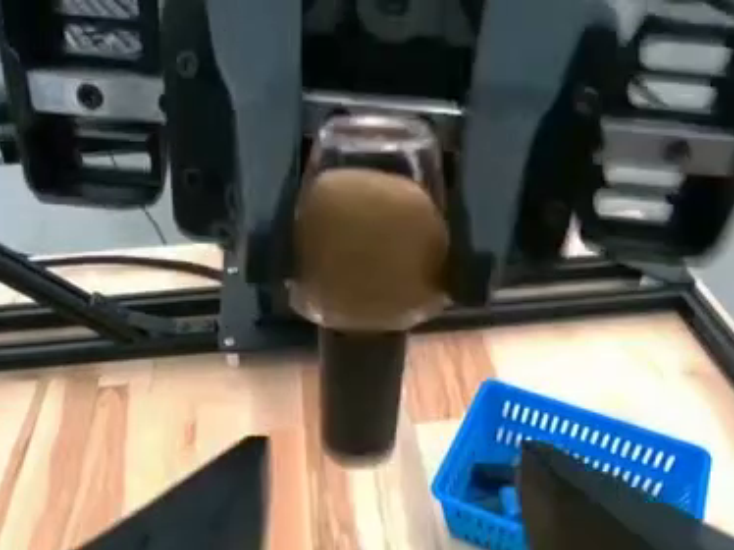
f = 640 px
Question: How far ahead of the fingertips, along the gripper's axis, is the blue plastic bin at (617, 456)?
Answer: 291 mm

Question: left or right of the gripper, the blue plastic bin at (617, 456)?
Answer: right

